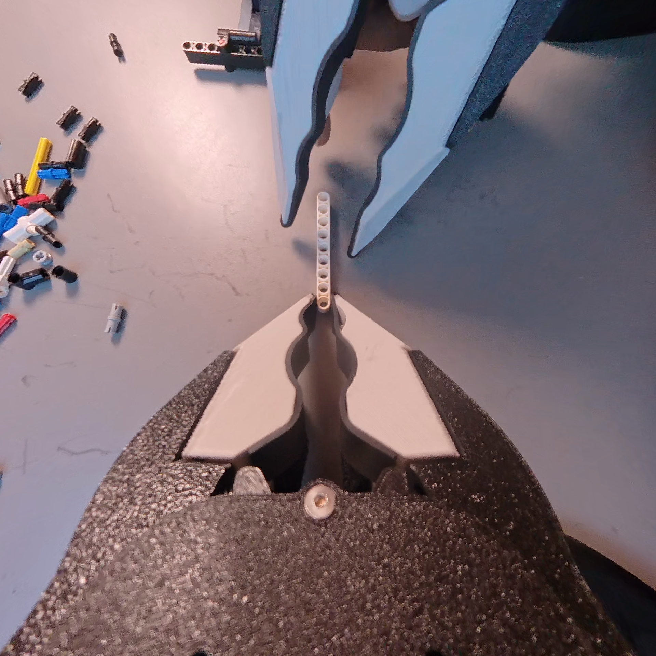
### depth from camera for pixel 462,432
About 7.0 cm

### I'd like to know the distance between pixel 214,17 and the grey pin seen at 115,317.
About 22.9 cm

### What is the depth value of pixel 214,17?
About 20.0 cm

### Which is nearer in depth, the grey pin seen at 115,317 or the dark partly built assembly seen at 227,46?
The grey pin

